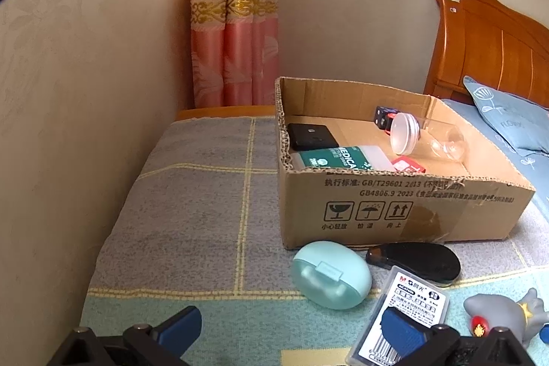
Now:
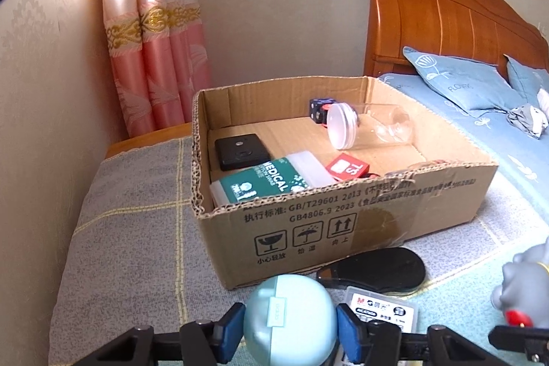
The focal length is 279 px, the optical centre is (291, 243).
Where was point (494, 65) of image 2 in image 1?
[547, 109]
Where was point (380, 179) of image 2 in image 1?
[437, 177]
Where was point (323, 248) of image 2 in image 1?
[378, 228]
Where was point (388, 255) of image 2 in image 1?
[431, 249]
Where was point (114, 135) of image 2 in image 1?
[182, 104]
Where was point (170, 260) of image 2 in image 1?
[235, 215]
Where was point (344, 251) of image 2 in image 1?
[394, 236]
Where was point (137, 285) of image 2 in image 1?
[200, 230]
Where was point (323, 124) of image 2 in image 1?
[386, 130]
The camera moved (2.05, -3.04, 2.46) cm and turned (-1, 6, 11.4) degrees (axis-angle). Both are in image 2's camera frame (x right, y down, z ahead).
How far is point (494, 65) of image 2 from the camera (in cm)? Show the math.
In image 1: (547, 109)
Lens distortion: too large to triangulate
Depth by eye: about 101.5 cm
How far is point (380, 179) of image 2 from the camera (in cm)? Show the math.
In image 1: (437, 177)
Lens distortion: too large to triangulate
Depth by eye: about 16.5 cm
